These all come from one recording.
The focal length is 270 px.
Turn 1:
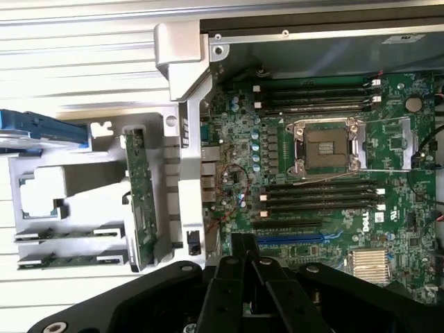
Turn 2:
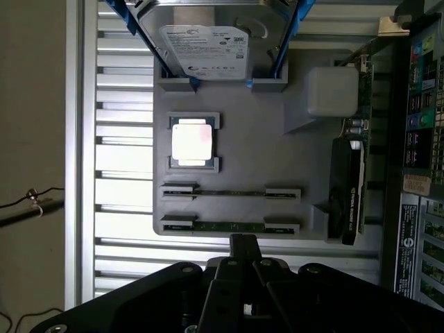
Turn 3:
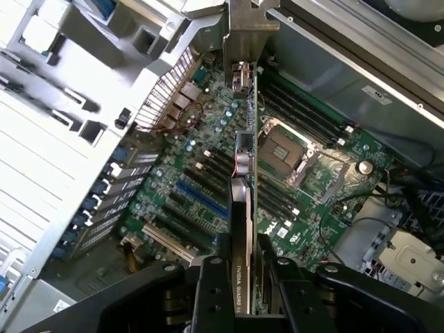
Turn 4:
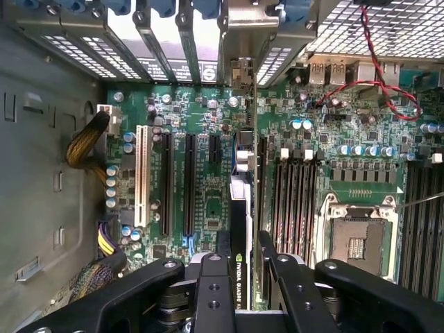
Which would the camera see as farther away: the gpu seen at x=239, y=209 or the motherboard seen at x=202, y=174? the motherboard
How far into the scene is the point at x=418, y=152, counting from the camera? 24.8 cm
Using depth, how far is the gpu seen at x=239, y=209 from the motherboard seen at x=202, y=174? 11.2 cm
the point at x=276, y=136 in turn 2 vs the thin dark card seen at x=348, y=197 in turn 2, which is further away the point at x=276, y=136 in turn 2
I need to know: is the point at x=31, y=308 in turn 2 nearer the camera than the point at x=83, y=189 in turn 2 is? no
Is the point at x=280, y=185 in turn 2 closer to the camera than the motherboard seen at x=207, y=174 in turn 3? yes
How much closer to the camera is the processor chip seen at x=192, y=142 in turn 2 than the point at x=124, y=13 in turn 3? 9.3 cm
